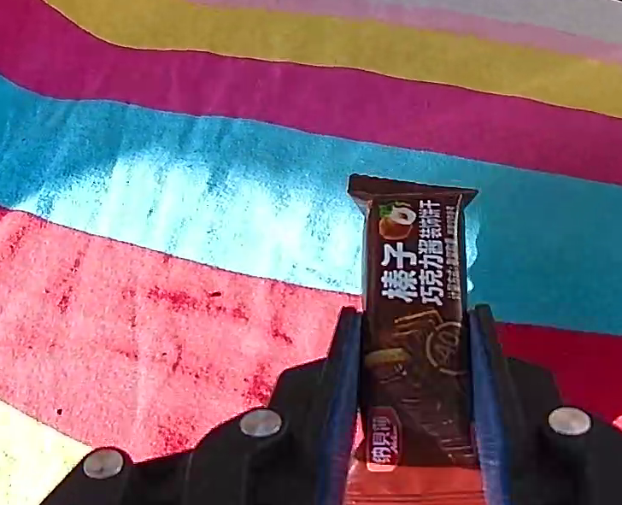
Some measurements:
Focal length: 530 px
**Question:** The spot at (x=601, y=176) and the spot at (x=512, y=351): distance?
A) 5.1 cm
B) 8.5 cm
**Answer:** B

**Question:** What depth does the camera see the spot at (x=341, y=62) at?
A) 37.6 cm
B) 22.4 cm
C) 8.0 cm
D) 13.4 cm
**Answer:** B

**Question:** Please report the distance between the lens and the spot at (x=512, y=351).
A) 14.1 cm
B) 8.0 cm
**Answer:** A

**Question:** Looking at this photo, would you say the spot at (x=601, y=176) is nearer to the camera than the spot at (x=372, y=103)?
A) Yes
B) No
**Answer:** A

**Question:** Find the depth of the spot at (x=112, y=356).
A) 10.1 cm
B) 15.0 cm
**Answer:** B

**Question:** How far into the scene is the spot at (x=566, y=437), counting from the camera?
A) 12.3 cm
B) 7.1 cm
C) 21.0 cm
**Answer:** B

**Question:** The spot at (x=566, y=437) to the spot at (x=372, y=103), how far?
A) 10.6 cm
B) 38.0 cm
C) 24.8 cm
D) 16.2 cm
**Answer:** D

